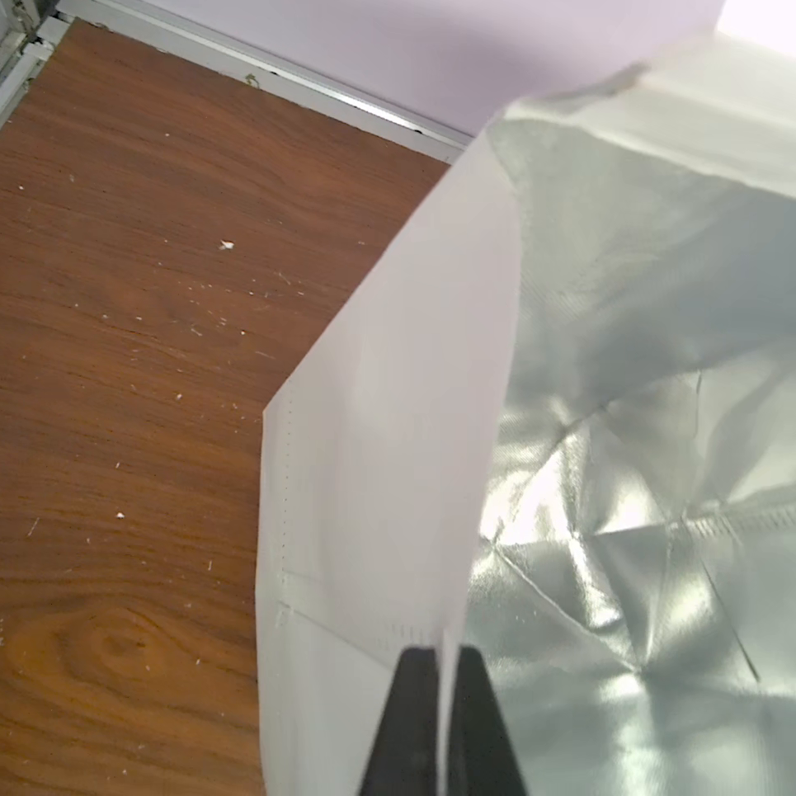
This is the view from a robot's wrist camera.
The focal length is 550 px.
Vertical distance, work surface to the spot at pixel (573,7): 12.7 cm
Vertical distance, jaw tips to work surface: 25.5 cm
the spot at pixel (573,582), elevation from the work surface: 5.7 cm
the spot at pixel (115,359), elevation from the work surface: 0.0 cm
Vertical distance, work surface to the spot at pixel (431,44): 5.9 cm
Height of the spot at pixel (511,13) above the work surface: 10.5 cm
